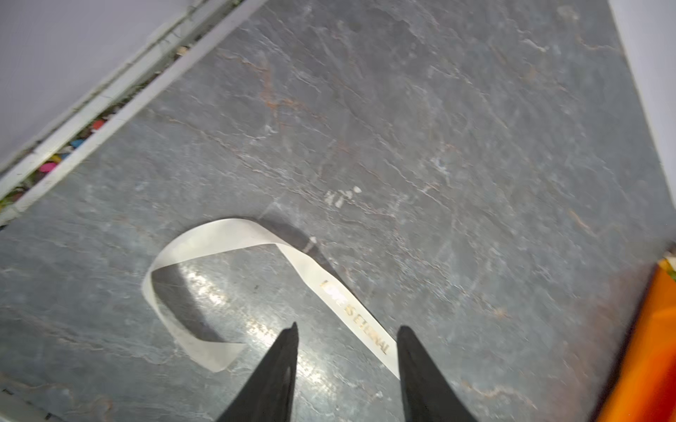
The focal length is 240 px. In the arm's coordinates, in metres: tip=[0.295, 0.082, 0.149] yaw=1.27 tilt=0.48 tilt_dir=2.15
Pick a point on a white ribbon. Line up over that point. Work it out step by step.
White ribbon: at (226, 235)
Spot straight below the gripper: (293, 249)
Error right in the picture ~ -0.057 m
Error up in the picture ~ 0.016 m
Picture right, in the arm's axes = (cos(yaw), sin(yaw)) = (cos(1.27), sin(1.27)) = (0.296, 0.955)
Picture up, in the arm's axes = (-sin(yaw), cos(yaw)) = (-0.955, 0.296)
Move = error right * picture right + error up * picture up = -0.057 * (0.296, 0.955) + 0.016 * (-0.955, 0.296) = (-0.032, -0.050) m
Target = tip + move = (0.295, 0.082) + (-0.032, -0.050) = (0.263, 0.032) m
Distance to move = sqrt((-0.032)**2 + (-0.050)**2) = 0.059 m
Already lined up (within 0.02 m)? 0.059 >= 0.02, so no
